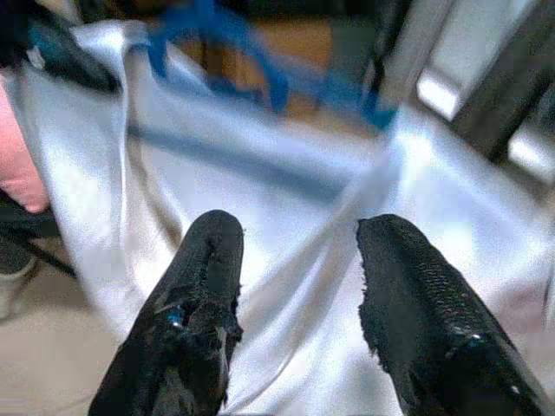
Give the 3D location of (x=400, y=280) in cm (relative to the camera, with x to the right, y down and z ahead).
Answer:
(2.6, 1.6, 7.2)

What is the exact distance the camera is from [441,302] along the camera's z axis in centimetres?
6.2

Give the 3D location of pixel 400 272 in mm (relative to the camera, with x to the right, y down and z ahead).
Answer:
(26, 14, 73)

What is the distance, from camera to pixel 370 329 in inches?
3.25

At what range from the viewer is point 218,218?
0.09 meters

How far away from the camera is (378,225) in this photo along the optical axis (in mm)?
91

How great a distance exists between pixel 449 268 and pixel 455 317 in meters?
0.01

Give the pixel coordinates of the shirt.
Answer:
[286,191]

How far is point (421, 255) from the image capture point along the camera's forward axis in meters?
0.07

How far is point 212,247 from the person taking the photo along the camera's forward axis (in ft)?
0.25

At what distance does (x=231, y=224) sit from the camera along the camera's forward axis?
0.305 ft

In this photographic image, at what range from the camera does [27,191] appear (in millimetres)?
714

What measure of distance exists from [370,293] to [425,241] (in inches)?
0.74

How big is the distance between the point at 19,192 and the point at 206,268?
82.0 cm
